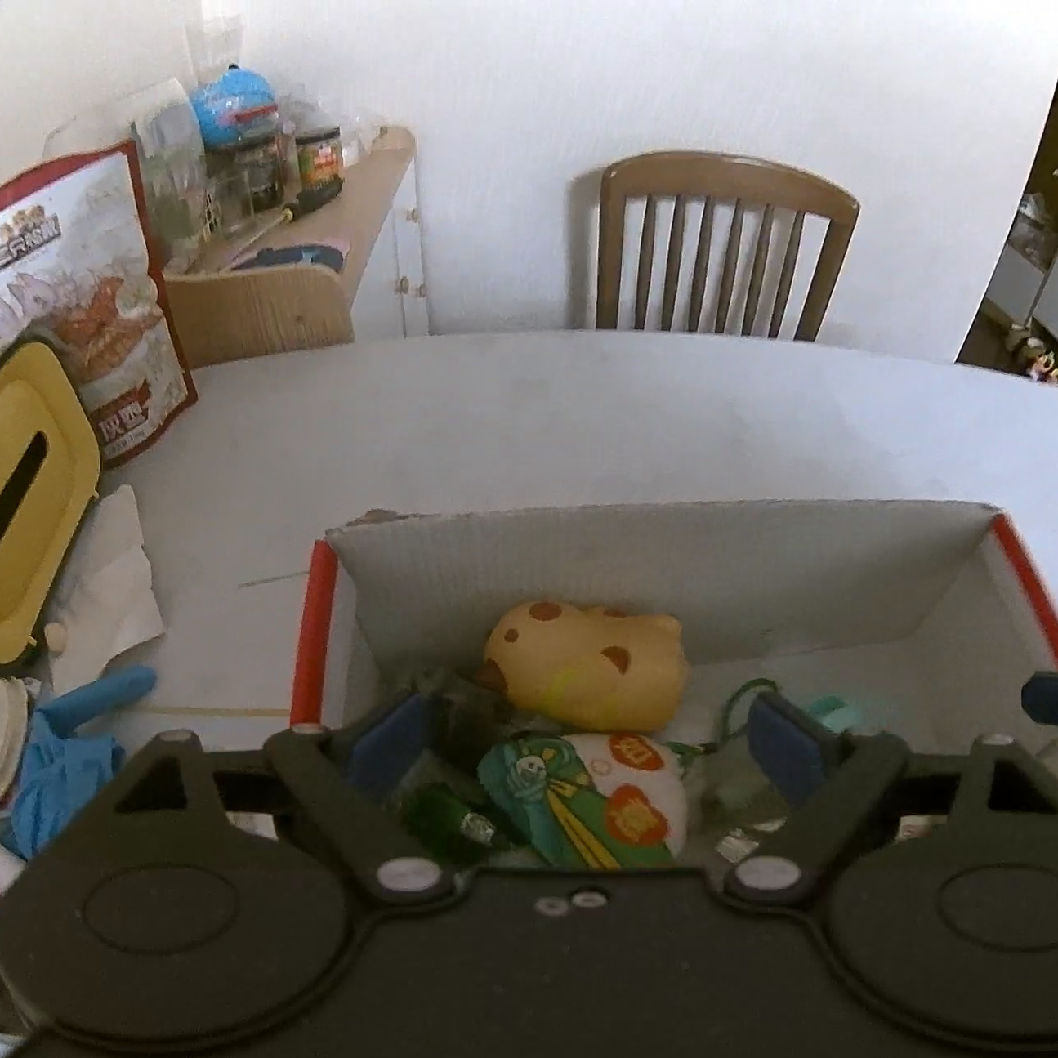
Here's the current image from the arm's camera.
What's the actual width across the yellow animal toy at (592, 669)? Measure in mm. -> approximately 44 mm
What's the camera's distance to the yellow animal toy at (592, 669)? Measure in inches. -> approximately 8.3 in
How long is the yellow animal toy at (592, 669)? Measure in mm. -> approximately 74 mm
